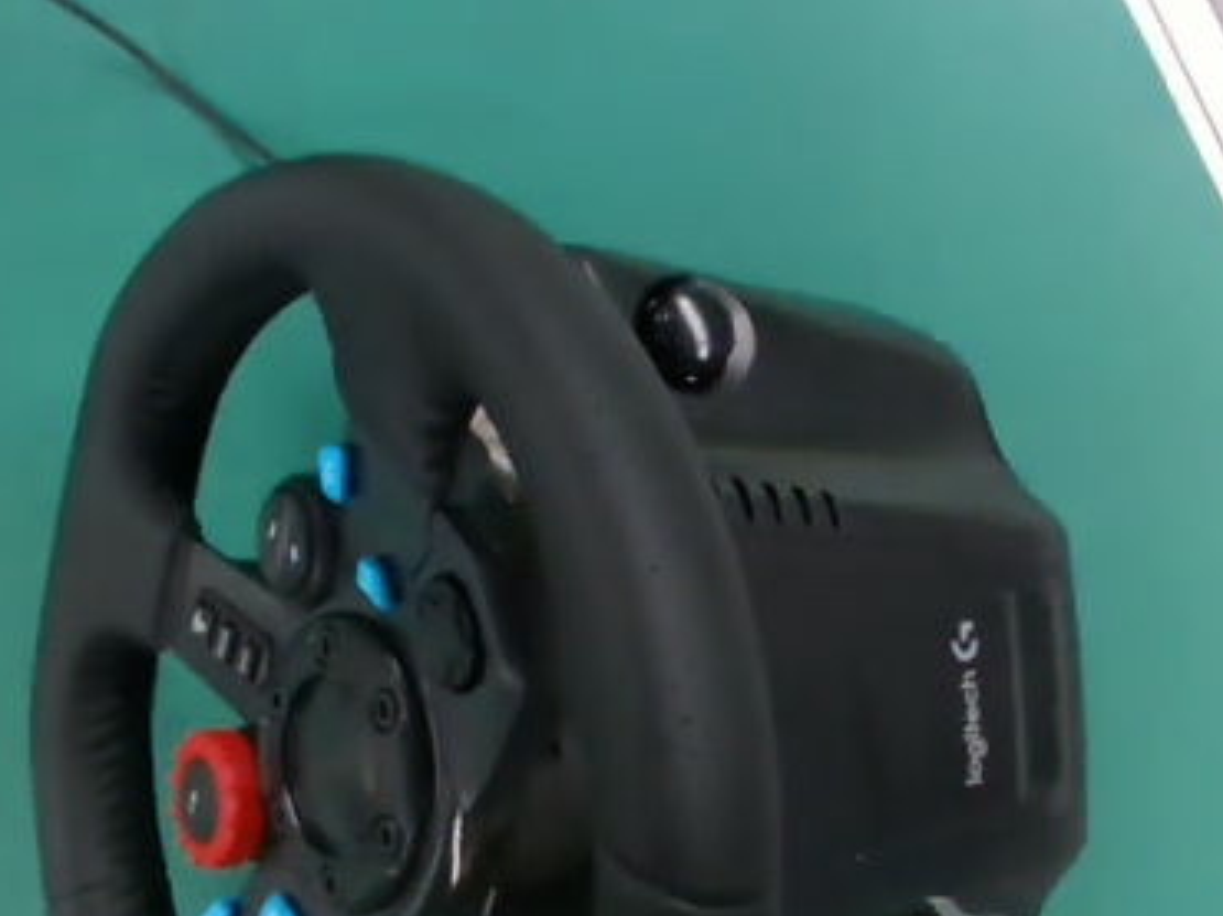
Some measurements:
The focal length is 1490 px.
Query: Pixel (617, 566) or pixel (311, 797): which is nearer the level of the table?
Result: pixel (311, 797)
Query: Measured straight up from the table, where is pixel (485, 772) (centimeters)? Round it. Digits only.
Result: 22
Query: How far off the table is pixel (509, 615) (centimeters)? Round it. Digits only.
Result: 22
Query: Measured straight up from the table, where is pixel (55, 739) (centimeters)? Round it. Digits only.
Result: 12
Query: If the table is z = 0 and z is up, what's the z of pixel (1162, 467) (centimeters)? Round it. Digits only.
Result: 0
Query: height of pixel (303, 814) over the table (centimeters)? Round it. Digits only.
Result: 18
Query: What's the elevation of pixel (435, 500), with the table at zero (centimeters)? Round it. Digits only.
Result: 21
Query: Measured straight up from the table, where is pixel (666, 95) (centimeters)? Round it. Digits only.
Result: 0
